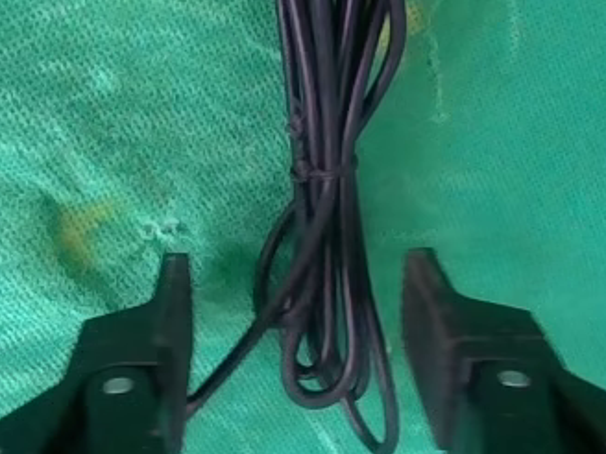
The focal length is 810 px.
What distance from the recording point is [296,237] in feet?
0.559

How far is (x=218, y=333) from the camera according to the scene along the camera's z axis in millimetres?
177

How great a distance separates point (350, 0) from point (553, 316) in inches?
4.02

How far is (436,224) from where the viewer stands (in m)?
0.188

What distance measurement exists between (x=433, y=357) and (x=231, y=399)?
0.059m

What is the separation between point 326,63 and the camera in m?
0.153

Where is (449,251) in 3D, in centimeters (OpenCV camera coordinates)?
(3.4, 0.6, 19.1)

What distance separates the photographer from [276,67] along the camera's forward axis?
0.539 feet

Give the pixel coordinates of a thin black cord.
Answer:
[327, 187]

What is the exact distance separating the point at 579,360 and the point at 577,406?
0.333 feet

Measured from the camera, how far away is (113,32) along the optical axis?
15.1 centimetres

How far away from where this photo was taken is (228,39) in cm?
15.9

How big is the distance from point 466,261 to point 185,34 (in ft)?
0.279

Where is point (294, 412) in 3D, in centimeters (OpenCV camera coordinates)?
(-0.2, 4.4, 19.1)

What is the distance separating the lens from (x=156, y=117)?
6.24 inches
